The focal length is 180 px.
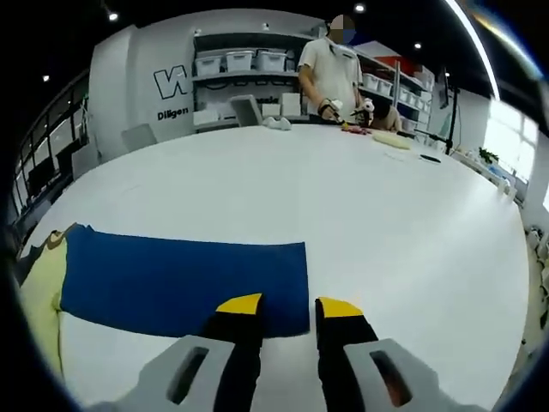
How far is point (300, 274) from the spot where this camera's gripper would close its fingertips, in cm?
1.8

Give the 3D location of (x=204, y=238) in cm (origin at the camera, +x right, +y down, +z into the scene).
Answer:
(-8.6, 2.4, 17.9)

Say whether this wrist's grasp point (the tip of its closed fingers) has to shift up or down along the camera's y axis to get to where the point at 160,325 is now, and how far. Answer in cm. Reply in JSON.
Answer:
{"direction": "down", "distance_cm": 2.8}

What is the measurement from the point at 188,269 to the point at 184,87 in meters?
2.567

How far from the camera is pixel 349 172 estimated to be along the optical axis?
1.107ft

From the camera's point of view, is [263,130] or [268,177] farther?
[263,130]

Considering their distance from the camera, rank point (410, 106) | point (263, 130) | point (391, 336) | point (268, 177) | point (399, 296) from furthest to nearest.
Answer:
1. point (410, 106)
2. point (263, 130)
3. point (268, 177)
4. point (399, 296)
5. point (391, 336)

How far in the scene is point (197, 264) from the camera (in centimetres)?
14.8

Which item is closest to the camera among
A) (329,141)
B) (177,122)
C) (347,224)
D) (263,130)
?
(347,224)

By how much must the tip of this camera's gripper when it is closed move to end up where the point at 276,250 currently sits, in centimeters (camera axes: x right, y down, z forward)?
(-1.9, -2.3, 3.9)

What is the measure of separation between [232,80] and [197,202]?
2434 millimetres

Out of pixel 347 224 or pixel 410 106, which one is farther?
pixel 410 106

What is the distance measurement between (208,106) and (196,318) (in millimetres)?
2176

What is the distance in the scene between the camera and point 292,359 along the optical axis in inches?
3.47

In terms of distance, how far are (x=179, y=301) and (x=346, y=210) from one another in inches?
8.28

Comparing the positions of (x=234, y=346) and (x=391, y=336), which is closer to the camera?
(x=234, y=346)

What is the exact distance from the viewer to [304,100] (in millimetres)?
2011

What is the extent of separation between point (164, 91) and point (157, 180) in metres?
2.350

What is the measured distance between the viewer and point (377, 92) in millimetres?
1991

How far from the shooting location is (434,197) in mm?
268

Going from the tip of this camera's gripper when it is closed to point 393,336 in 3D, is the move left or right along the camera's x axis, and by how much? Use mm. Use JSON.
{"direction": "right", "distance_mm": 67}

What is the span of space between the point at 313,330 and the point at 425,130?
14.913ft

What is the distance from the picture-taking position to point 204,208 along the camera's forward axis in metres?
0.225

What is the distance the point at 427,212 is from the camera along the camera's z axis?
22.6 cm

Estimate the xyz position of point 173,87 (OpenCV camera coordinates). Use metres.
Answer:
(-1.441, -1.660, 1.559)

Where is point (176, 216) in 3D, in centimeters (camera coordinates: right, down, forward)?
(-14.4, 0.1, 20.9)

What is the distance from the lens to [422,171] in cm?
39.6
